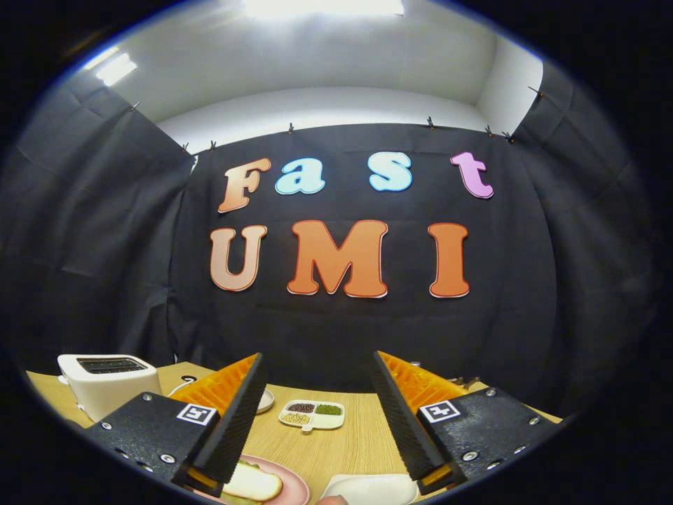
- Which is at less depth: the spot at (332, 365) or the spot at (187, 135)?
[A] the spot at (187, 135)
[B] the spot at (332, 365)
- [B]
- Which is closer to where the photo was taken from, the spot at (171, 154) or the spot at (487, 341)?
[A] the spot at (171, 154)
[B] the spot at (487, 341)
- [B]
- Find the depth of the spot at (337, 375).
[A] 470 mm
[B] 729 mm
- [B]
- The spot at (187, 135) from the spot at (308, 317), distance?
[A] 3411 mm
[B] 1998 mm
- [B]
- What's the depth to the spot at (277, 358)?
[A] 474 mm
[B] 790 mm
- [B]
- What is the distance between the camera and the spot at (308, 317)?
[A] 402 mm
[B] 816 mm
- [B]
